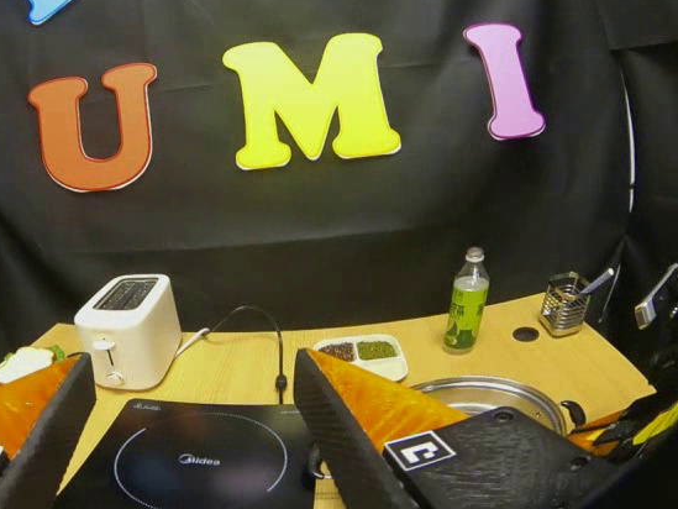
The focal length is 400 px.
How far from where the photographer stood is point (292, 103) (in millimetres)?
695

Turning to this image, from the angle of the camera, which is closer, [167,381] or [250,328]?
[167,381]

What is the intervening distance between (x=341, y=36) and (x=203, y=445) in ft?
2.604

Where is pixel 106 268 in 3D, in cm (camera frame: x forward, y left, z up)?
(72.7, 47.9, -4.8)

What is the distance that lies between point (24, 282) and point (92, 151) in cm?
39.9

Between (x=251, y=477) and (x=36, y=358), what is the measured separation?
0.432 metres

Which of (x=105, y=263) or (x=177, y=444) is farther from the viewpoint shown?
(x=105, y=263)

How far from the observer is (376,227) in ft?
2.625

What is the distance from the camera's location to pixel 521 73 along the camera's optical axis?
0.738 metres

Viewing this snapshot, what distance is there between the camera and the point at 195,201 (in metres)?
0.725

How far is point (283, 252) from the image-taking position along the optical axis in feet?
2.568

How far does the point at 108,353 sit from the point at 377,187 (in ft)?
1.922

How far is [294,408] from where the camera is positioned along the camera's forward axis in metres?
0.474

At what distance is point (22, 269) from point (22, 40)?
0.618 m

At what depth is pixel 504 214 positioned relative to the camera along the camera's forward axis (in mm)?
833

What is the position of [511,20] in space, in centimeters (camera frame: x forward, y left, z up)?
(69.5, -45.5, 54.3)

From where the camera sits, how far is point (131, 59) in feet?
1.988

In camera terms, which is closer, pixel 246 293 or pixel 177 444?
pixel 177 444

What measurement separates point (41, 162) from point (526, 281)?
1.144 meters

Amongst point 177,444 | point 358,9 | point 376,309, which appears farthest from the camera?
point 376,309

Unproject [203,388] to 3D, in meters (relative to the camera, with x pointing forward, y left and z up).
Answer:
(0.564, 0.192, -0.245)

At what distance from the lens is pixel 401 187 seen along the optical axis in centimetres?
78.3

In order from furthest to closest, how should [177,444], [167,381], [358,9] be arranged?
[358,9]
[167,381]
[177,444]
